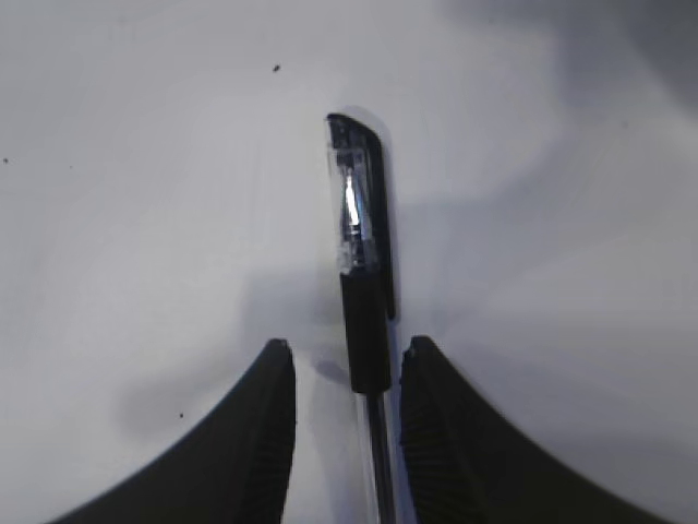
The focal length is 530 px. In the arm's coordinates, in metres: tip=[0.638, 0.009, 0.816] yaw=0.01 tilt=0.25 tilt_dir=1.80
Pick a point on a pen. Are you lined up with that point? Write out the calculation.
Pen: at (364, 289)
Spot straight below the gripper: (347, 332)
Offset right in the picture ~ 0.004 m
Offset up in the picture ~ 0.011 m
Picture right, in the arm's axes = (cos(yaw), sin(yaw)) = (cos(0.01), sin(0.01)) = (1.000, 0.010)
Picture up, in the arm's axes = (-sin(yaw), cos(yaw)) = (-0.010, 1.000)
Move = offset right * picture right + offset up * picture up = 0.004 * (1.000, 0.010) + 0.011 * (-0.010, 1.000) = (0.004, 0.011) m
Goal = tip + move = (0.638, 0.009) + (0.004, 0.011) = (0.642, 0.020) m
Length of the move = sqrt(0.004**2 + 0.011**2) = 0.012 m
Lined up (within 0.02 m)? 0.012 < 0.02, so yes
